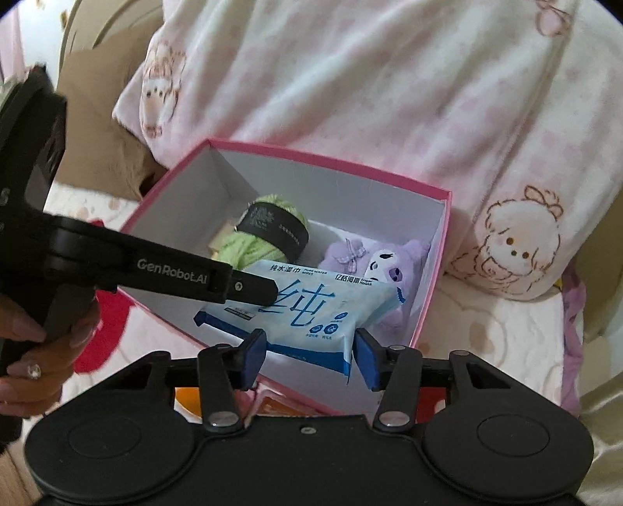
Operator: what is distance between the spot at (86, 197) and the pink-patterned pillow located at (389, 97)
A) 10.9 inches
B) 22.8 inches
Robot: B
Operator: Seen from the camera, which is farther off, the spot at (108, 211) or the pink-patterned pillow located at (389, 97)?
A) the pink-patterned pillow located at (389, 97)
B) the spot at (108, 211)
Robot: B
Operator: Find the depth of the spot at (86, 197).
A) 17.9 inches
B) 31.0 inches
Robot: A
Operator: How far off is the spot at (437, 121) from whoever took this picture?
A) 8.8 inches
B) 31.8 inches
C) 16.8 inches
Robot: A
